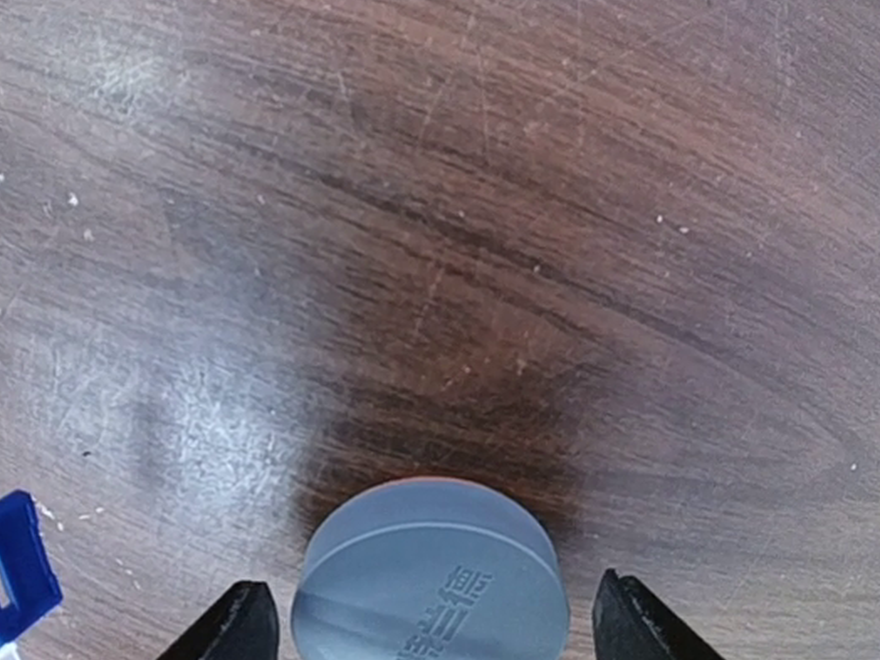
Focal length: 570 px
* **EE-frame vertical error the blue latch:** 0.021 m up
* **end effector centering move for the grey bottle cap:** 0.001 m to the left, 0.007 m up
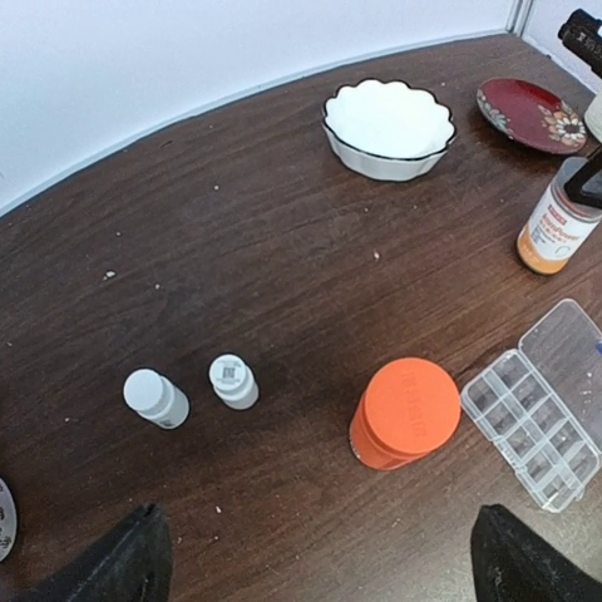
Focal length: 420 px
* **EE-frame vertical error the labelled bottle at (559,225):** 0.028 m up
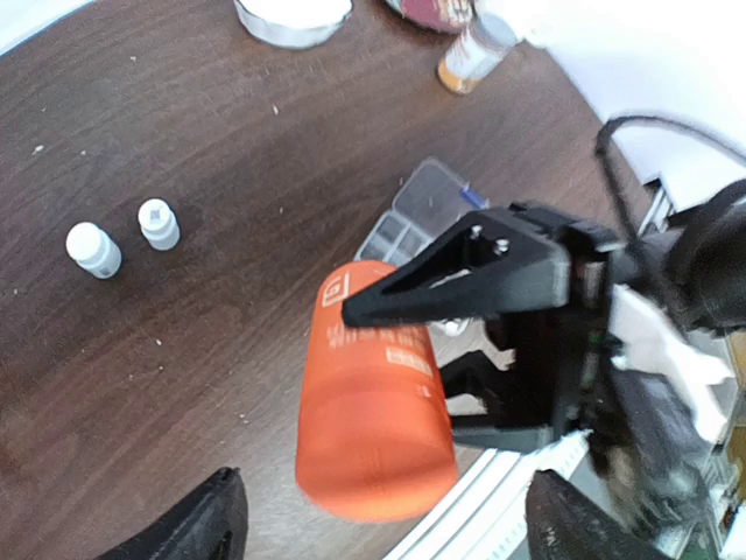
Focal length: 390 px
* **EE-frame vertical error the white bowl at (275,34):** 0.195 m up
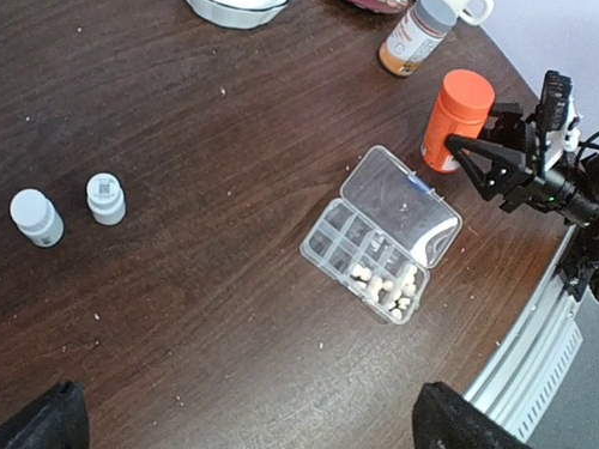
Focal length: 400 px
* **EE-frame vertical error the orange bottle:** 0.042 m up
